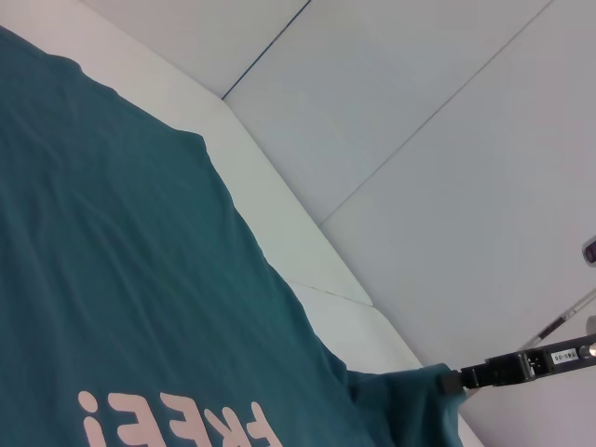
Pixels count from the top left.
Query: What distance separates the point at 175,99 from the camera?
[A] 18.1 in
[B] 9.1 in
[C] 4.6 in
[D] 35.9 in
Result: D
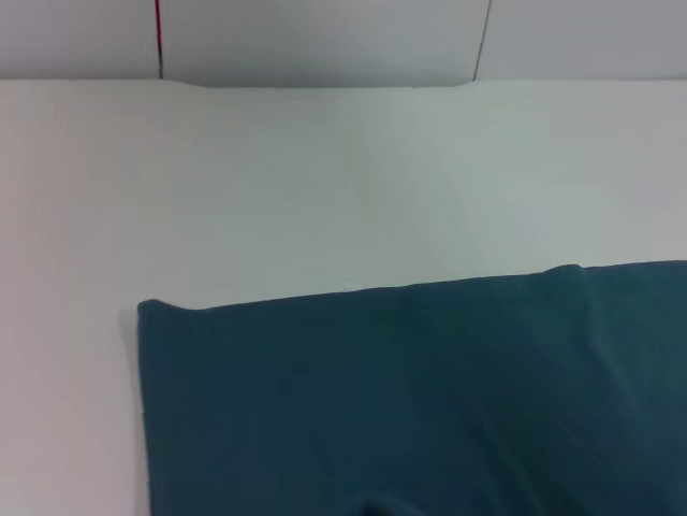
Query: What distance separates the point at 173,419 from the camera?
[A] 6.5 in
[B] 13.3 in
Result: B
